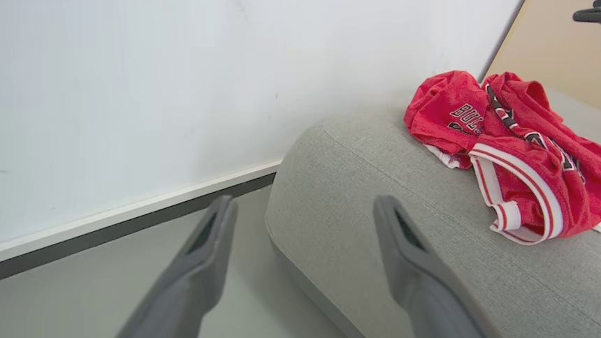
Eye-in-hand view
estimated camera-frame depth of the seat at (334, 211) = 18.5 in
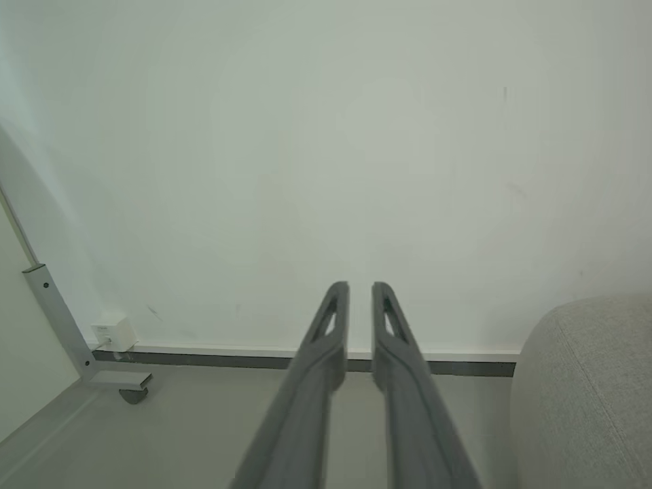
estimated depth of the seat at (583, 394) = 10.8 in
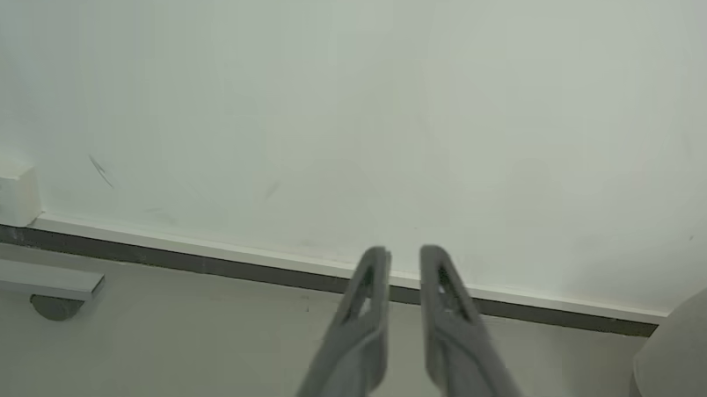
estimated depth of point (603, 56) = 22.9 in
